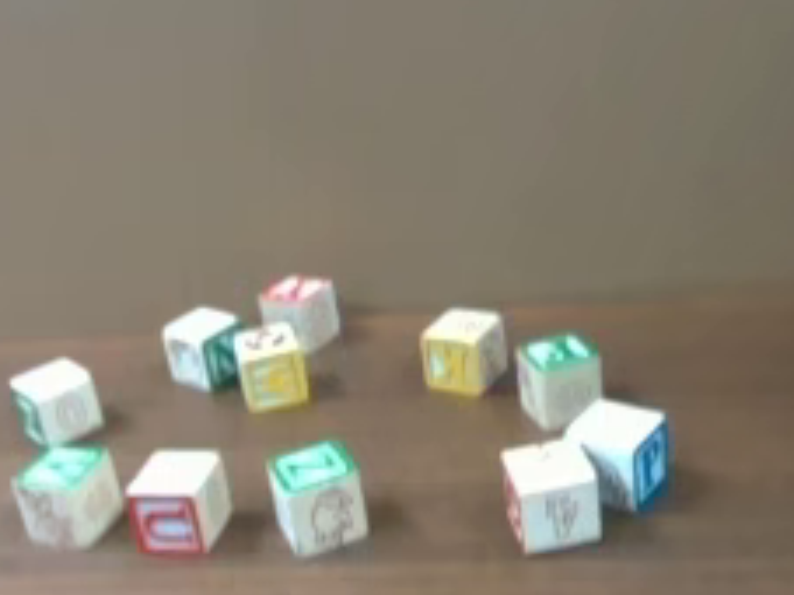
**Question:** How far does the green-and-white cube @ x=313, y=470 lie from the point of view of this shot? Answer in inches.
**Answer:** 17.4 inches

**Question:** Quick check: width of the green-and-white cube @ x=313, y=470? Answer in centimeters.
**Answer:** 3.3 centimeters

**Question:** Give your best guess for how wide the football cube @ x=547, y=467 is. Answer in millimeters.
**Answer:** 32 millimeters

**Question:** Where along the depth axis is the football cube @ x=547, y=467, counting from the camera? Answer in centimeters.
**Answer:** 42.5 centimeters

